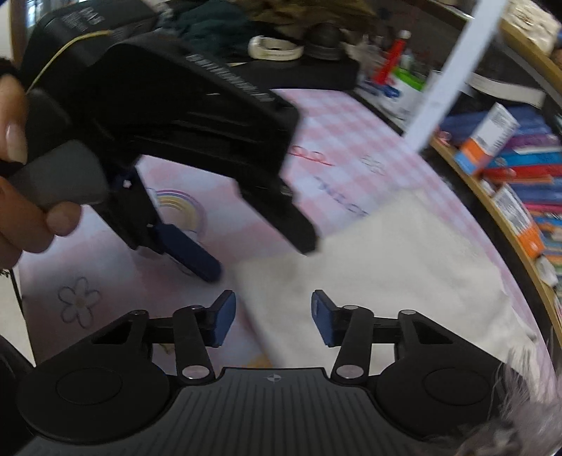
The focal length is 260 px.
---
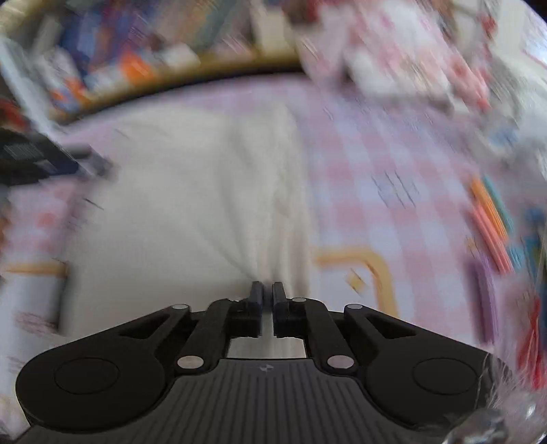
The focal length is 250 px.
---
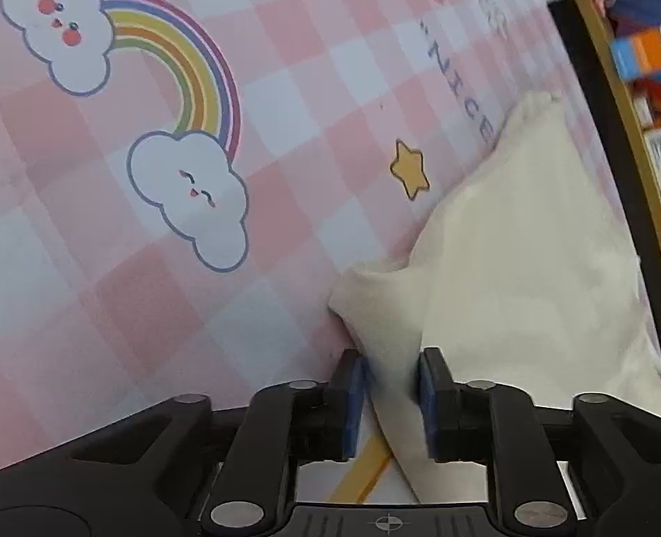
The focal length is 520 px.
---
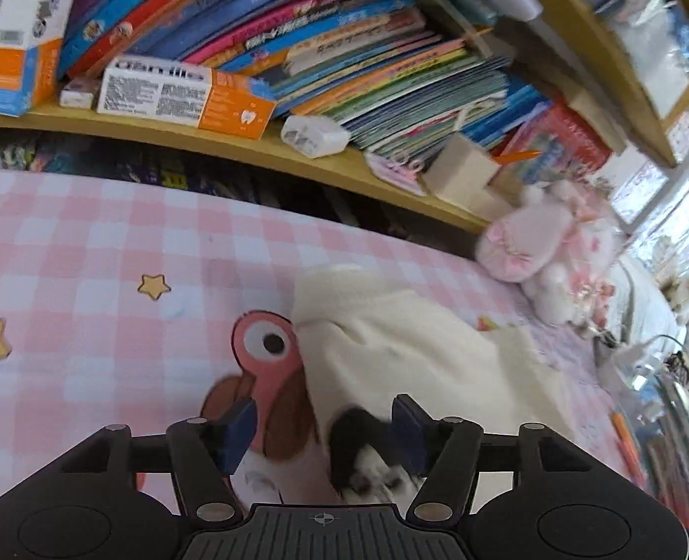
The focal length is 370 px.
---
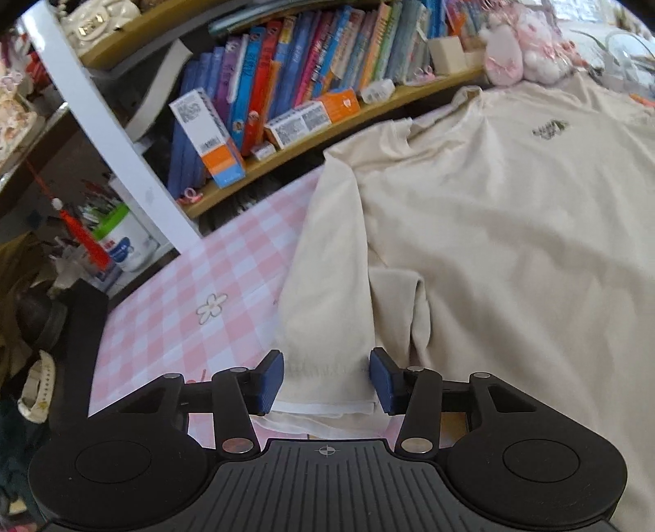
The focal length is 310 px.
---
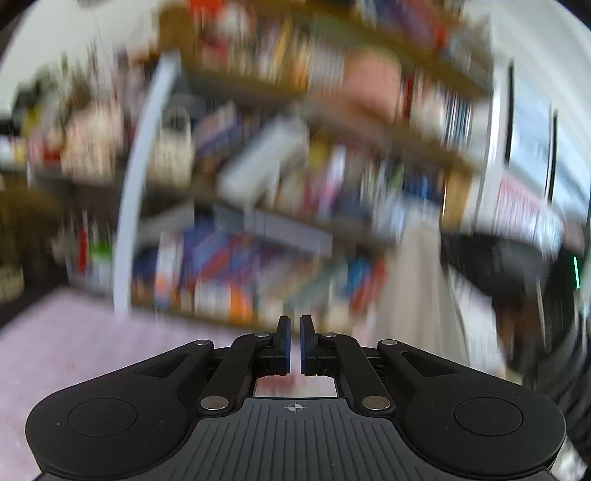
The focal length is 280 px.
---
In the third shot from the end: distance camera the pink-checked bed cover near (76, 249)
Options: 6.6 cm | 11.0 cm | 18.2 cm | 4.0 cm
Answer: 18.2 cm
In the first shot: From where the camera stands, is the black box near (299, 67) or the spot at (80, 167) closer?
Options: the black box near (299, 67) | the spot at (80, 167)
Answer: the spot at (80, 167)
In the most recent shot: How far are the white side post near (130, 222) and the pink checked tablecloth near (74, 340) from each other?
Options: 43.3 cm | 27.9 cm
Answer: 27.9 cm
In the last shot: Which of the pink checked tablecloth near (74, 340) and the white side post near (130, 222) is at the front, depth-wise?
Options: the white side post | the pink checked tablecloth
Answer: the pink checked tablecloth
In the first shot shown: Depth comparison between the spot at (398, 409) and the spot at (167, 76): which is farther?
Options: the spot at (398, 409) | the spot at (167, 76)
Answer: the spot at (167, 76)
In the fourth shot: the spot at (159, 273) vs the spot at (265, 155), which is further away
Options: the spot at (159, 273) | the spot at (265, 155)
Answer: the spot at (265, 155)
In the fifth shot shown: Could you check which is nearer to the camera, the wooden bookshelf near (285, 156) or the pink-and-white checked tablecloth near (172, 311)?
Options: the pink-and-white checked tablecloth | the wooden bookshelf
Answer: the pink-and-white checked tablecloth
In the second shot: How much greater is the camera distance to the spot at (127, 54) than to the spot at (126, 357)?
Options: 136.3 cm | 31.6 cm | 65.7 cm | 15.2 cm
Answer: 31.6 cm
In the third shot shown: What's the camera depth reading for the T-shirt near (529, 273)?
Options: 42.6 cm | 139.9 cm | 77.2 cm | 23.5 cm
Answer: 23.5 cm
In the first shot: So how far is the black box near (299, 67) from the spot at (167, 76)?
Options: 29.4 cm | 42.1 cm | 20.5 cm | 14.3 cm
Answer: 42.1 cm
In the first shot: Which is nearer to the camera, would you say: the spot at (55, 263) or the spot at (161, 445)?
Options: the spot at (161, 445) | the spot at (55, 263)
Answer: the spot at (161, 445)
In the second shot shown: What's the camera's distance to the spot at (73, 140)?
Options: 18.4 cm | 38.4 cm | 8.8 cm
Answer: 38.4 cm
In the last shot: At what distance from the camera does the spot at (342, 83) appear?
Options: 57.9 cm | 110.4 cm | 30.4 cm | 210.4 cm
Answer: 57.9 cm
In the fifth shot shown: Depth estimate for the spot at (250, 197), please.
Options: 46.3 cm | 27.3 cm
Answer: 46.3 cm
